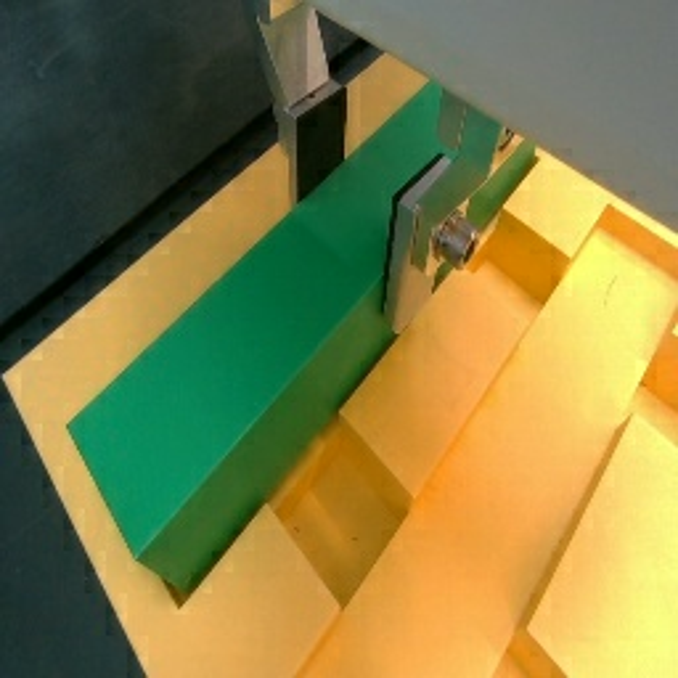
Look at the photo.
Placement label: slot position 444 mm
What's the distance between the board at column 557, row 504 and the surface at column 475, row 168? Measure in centimeters. Format: JSON
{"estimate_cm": 9}
Is the board at column 557, row 504 less than 30 cm out from the lens? Format: JSON
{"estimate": true}
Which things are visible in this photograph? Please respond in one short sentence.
The photograph shows a green block, a yellow board with recesses, a dark surface and parts of a metal gripper.
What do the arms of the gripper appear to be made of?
Shiny metal
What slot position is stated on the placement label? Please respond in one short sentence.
The stated slot position is 444 mm.
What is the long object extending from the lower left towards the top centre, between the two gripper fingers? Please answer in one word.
Block
